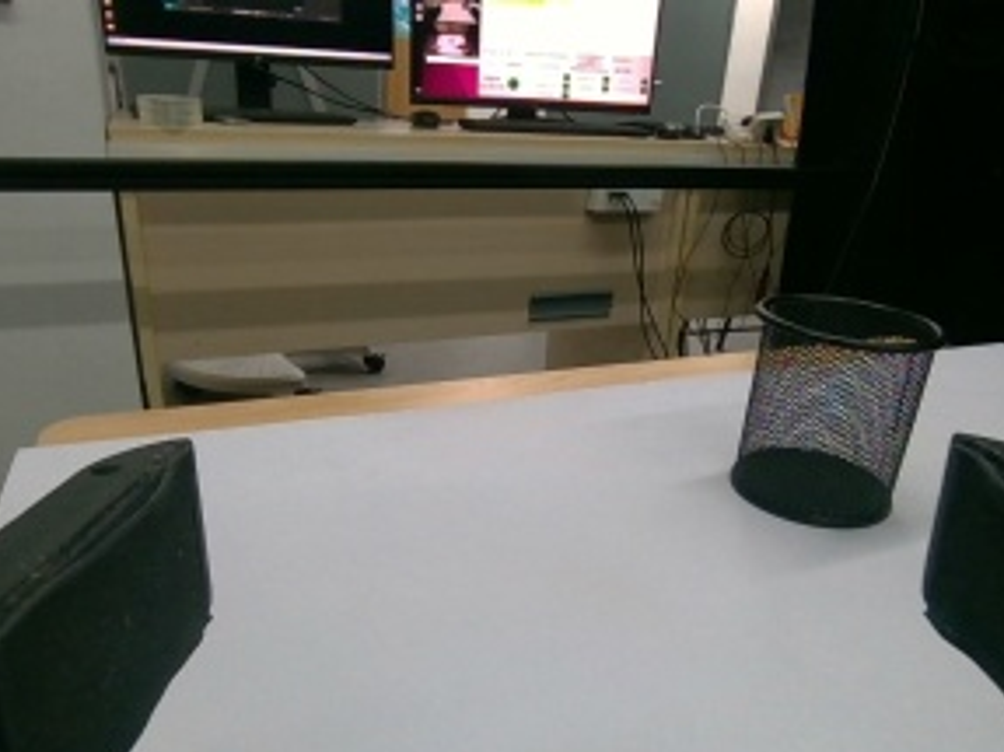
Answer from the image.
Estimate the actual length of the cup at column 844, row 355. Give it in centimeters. 12.4
